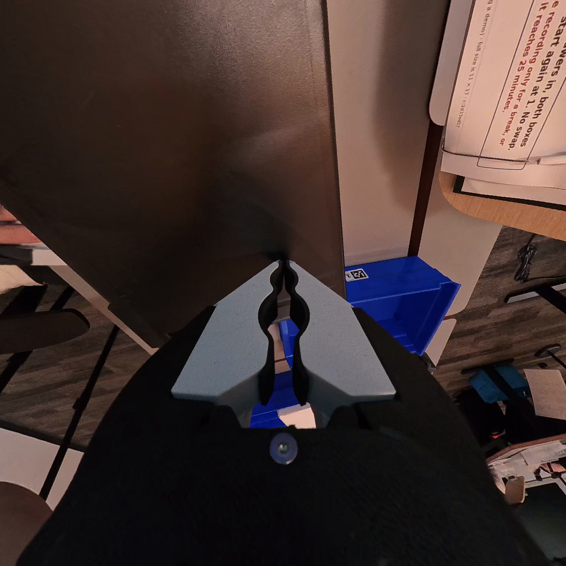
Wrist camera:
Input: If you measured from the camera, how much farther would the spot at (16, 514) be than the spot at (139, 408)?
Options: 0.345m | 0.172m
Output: 0.172m
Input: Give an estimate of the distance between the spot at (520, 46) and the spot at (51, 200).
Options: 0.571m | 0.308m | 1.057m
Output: 0.308m
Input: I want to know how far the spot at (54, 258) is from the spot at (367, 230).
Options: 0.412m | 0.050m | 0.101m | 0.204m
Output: 0.412m
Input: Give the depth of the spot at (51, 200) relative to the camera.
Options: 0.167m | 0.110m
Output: 0.110m
